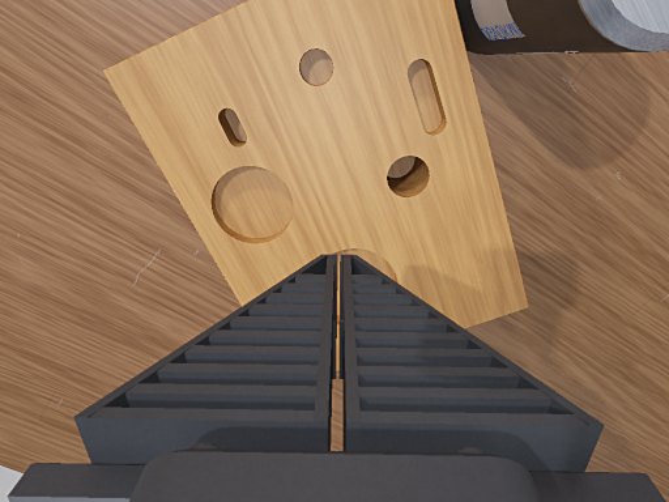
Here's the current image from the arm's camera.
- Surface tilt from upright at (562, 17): 0°
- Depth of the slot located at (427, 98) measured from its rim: 10 millimeters
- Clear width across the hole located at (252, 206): 41 millimeters
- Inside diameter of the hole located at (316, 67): 15 millimeters
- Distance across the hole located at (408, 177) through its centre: 21 millimeters
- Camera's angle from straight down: 25°
